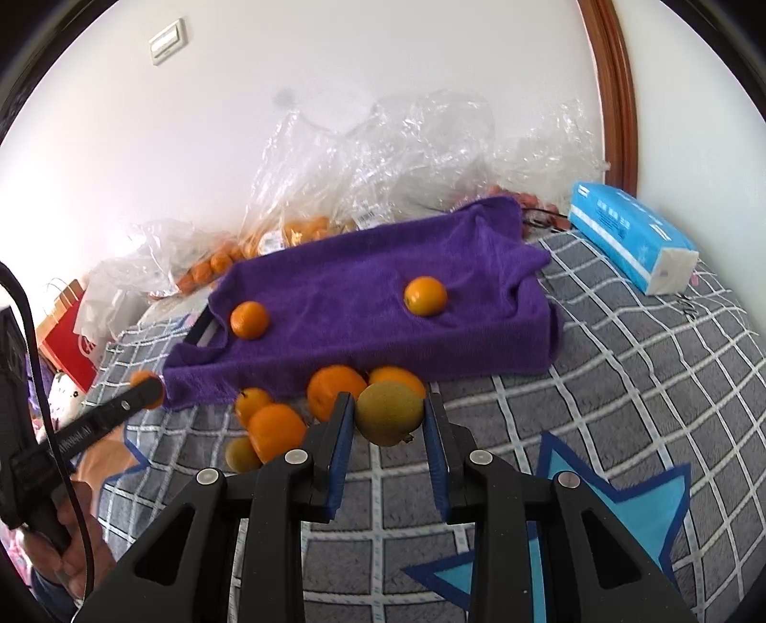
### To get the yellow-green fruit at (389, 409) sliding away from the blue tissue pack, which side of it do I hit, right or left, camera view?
right

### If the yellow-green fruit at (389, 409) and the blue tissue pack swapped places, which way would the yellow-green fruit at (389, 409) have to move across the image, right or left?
right

